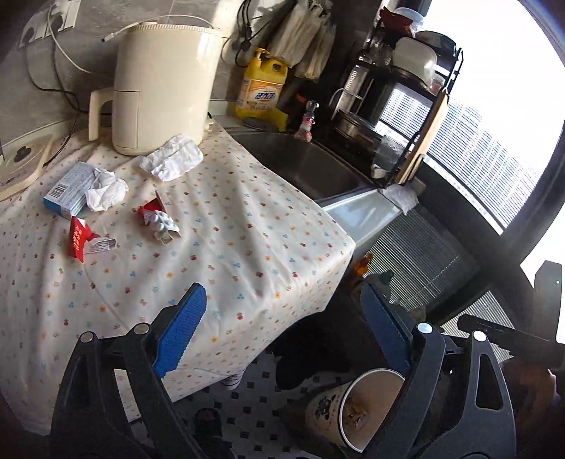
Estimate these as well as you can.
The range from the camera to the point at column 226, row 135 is 48.0 cm.
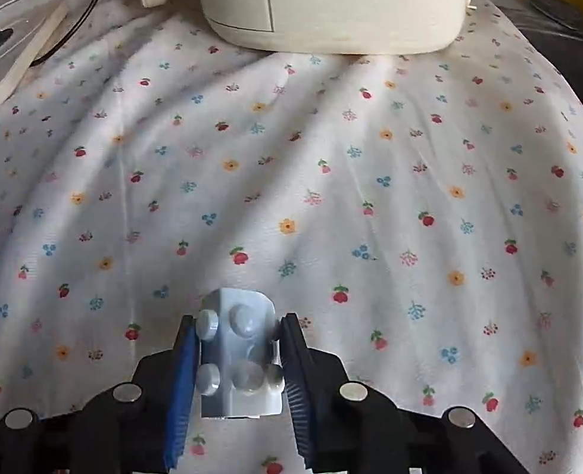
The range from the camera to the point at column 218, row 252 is 15.9 cm.
